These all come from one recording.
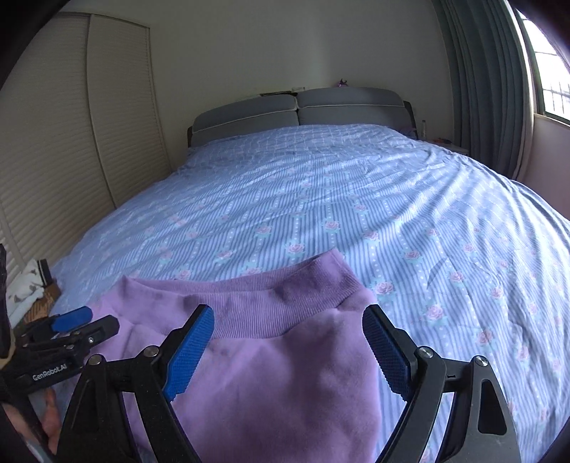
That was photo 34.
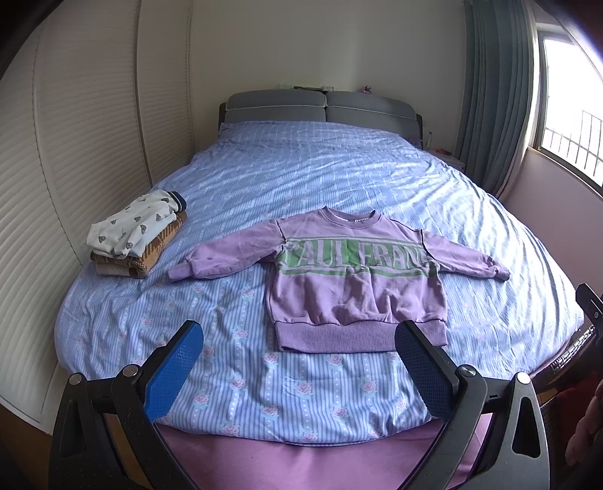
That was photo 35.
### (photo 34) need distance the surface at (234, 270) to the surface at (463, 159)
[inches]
43.6 inches.

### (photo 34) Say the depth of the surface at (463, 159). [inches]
29.0 inches.

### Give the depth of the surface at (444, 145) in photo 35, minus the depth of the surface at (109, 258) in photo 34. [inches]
65.0 inches.

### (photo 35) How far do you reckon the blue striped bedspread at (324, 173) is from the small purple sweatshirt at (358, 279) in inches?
22.1 inches.

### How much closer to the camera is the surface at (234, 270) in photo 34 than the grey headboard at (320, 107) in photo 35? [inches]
57.2 inches.

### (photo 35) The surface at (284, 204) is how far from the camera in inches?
26.1 inches.

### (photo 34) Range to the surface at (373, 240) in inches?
10.9 inches.

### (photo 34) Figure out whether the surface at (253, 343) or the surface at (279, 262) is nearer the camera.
The surface at (253, 343).

